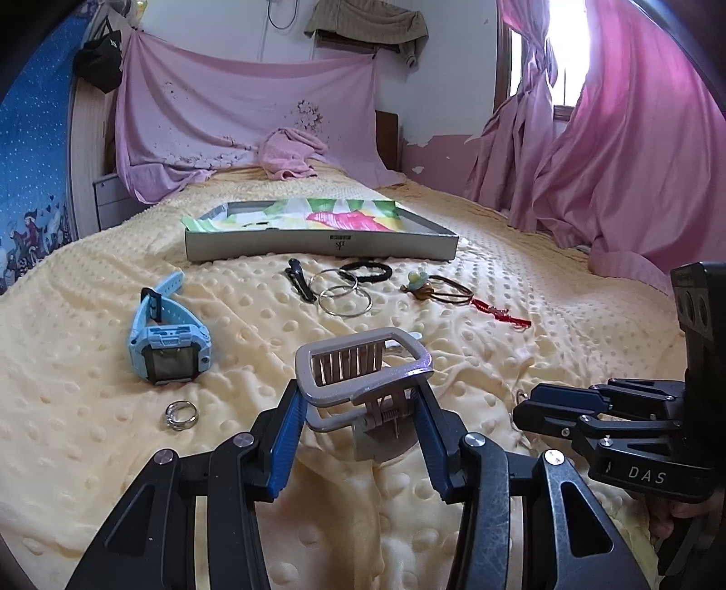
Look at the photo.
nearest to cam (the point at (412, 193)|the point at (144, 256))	the point at (144, 256)
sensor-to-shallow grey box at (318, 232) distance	29.5 centimetres
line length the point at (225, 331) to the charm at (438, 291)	19.6 centimetres
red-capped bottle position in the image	can't see any red-capped bottle
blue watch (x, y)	(166, 336)
